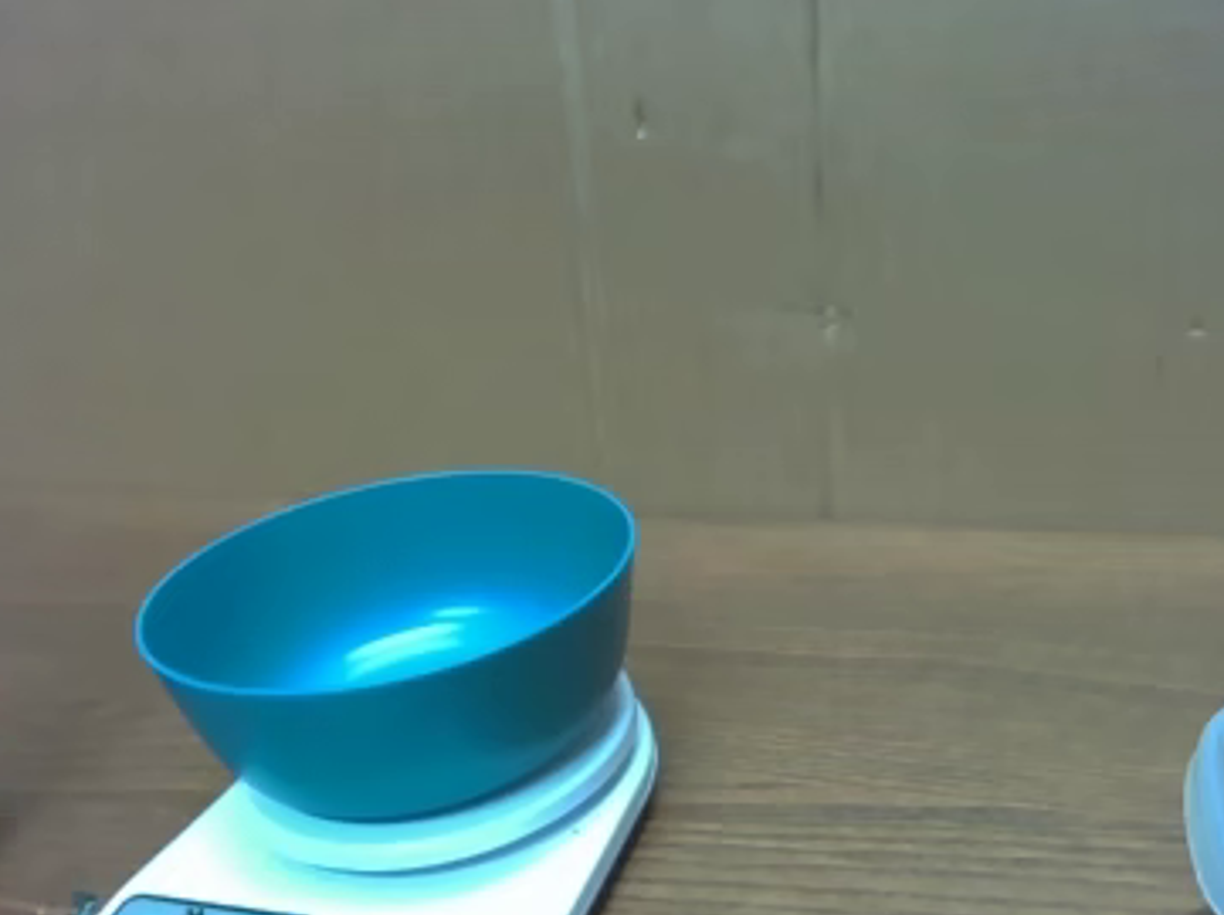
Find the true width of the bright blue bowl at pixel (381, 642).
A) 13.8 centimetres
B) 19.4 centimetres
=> A
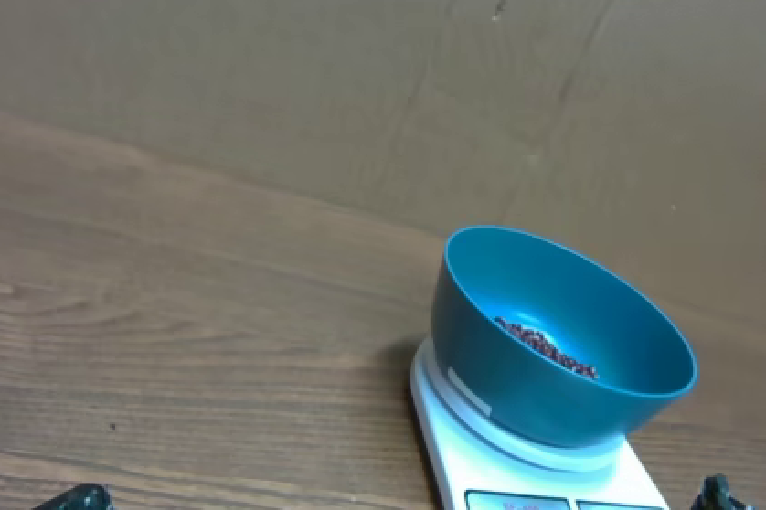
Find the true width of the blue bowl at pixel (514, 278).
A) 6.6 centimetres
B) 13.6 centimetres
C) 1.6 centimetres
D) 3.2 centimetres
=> B
